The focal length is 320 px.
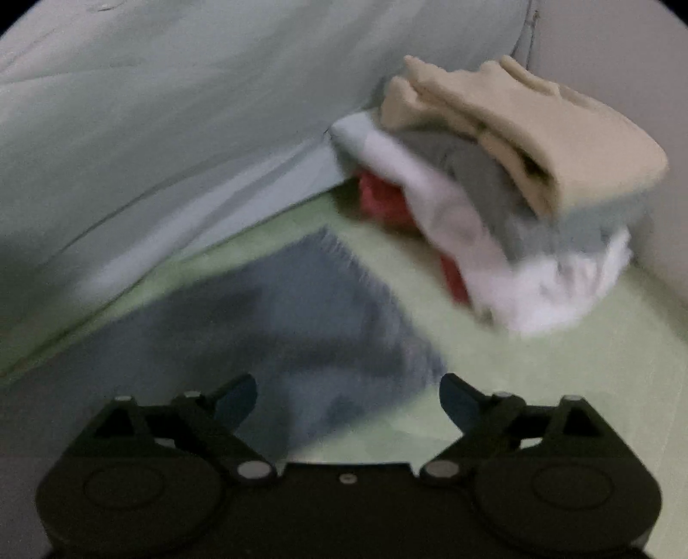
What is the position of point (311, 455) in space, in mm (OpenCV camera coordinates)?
(-25, 97, 185)

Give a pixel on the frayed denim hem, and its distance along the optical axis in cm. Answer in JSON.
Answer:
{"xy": [386, 307], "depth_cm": 27.2}

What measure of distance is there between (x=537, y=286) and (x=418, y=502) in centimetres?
22.9

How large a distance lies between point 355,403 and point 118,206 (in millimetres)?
267

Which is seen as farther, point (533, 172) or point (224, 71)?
point (224, 71)

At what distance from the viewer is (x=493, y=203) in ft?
0.676

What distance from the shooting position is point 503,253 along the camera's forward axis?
8.56 inches

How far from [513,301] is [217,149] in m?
0.294

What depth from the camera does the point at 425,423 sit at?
199 mm

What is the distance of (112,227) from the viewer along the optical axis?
0.238 m

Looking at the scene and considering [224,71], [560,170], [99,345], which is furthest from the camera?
[99,345]

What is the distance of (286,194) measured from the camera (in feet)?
1.193

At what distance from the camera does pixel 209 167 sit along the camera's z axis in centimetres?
27.2

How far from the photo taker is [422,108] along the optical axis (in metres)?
0.247

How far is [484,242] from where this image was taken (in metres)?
0.235

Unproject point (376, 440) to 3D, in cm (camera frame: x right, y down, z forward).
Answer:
(1.6, 8.9, 19.2)

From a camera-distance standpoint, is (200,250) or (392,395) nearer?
(392,395)

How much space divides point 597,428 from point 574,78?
465 mm
